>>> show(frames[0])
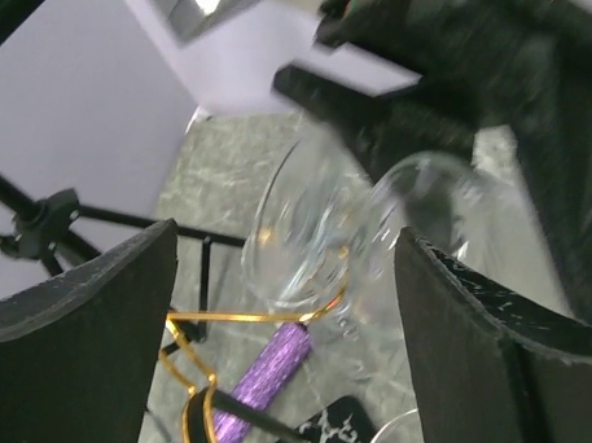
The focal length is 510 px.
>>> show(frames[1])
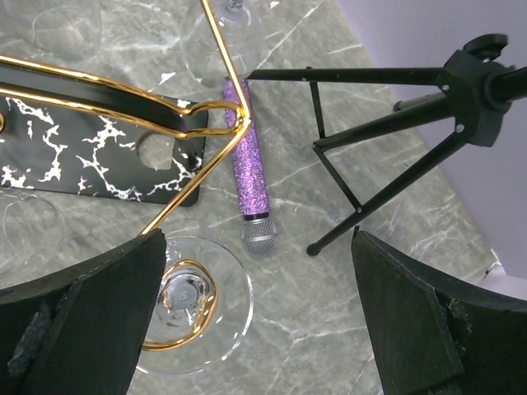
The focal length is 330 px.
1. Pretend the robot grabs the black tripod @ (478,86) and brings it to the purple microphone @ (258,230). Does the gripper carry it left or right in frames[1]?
left
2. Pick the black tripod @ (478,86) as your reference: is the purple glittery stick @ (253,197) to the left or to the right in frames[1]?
left
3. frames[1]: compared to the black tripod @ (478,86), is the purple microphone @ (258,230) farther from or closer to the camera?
farther
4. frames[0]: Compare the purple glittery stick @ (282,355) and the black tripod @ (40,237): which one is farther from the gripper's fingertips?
purple glittery stick
